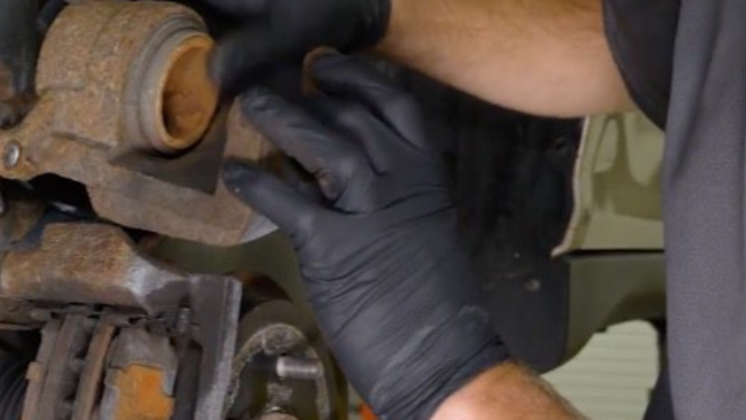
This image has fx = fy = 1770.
Input: Find the true width of the black nitrile glove located at (375, 240).
Output: 3.2 inches
Input: What depth would a depth sensor at the camera report for the black nitrile glove located at (375, 240)?
Output: 34.5 inches
